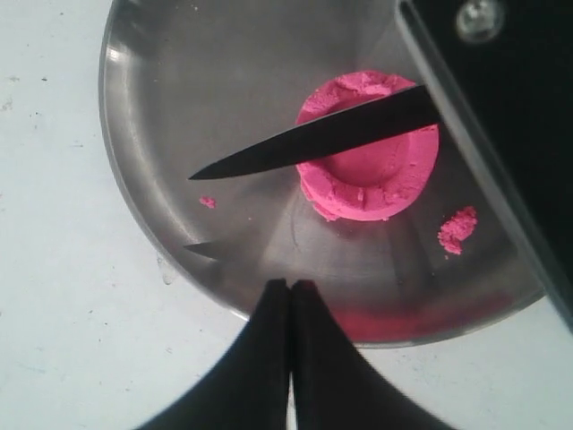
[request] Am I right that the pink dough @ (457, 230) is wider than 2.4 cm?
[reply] no
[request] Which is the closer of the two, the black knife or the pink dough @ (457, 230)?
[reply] Looking at the black knife and the pink dough @ (457, 230), what sits nearer the lens is the black knife.
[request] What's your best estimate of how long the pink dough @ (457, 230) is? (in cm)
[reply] Measured along its longest side, the pink dough @ (457, 230) is about 2.2 cm.
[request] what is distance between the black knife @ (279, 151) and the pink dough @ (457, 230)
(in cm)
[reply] Measured in 3D, the distance from the black knife @ (279, 151) to the pink dough @ (457, 230) is 9.4 cm.
